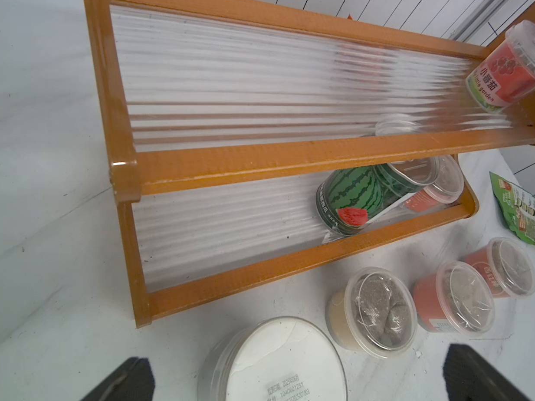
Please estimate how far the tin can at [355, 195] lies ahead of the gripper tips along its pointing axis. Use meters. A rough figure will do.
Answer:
0.20 meters
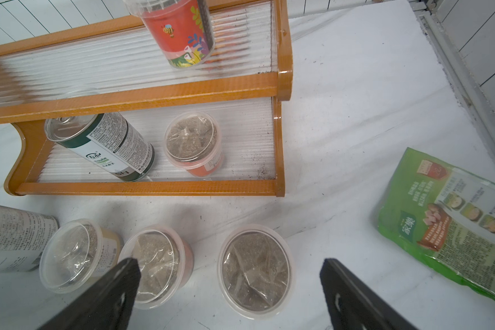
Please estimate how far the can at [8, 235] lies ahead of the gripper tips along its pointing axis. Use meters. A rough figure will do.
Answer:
0.12 meters
